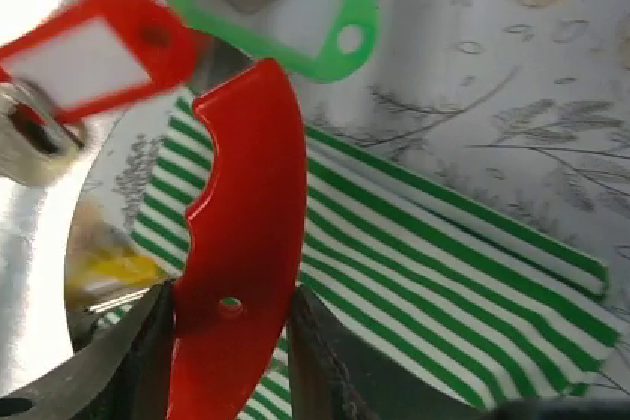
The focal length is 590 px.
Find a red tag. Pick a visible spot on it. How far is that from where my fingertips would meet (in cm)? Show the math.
Where the fingertips would meet: pixel (232, 296), depth ~ 14.9 cm
Red tag: pixel (117, 50), depth ~ 12.0 cm
Forward = object depth - fingertip depth = 12.0 - 14.9 = -2.9 cm
Right of the fingertips ~ -2.3 cm
Down from the fingertips ~ -5.4 cm
Total distance = sqrt(forward**2 + right**2 + down**2) = sqrt((-2.9)**2 + (-2.3)**2 + (-5.4)**2) = 6.5 cm
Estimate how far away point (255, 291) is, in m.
0.140
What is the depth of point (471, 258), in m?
0.191
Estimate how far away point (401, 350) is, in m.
0.214
